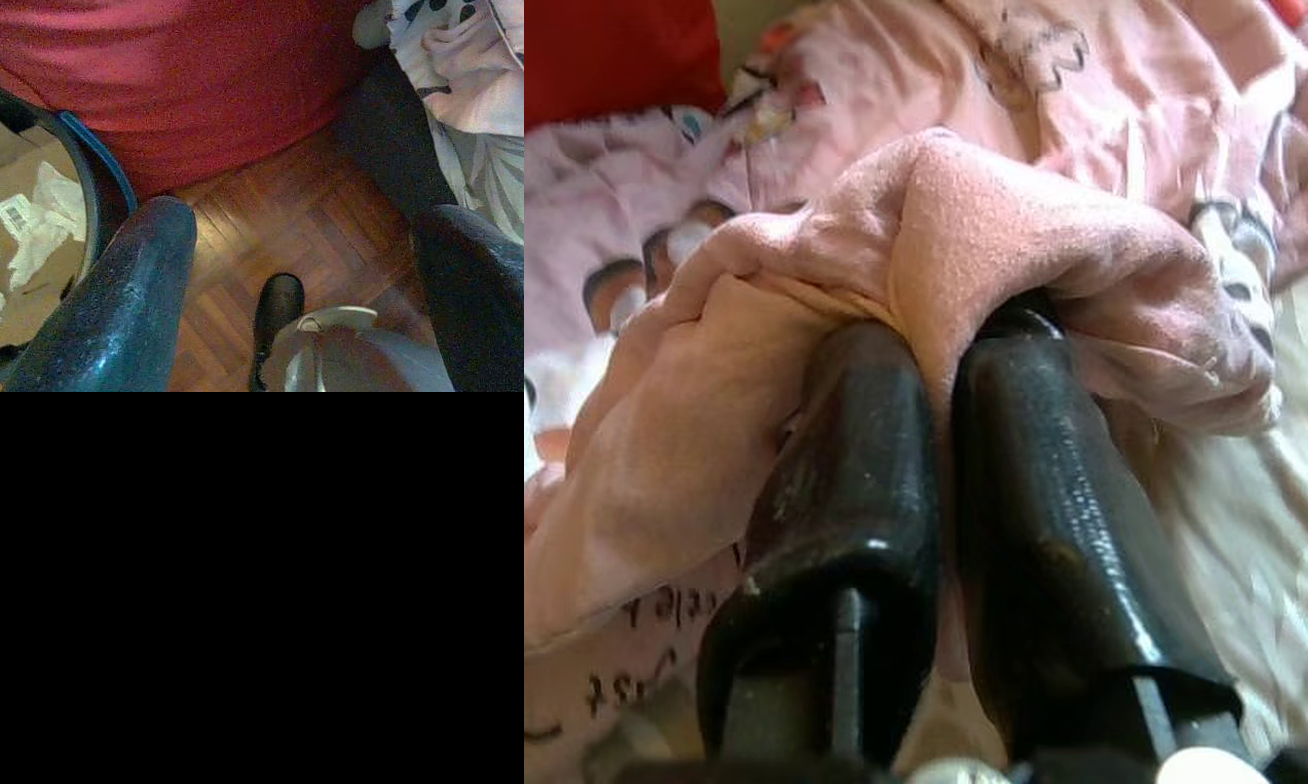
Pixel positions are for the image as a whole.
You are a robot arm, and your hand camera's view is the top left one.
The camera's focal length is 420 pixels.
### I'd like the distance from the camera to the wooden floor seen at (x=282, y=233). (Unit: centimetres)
65.8 centimetres

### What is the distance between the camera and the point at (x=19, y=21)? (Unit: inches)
10.5 inches

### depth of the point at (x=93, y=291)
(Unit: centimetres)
6.4 centimetres

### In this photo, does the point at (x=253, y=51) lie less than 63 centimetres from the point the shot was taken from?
Yes

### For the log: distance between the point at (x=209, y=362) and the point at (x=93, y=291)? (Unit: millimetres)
621 millimetres

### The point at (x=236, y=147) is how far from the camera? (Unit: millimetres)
556 millimetres

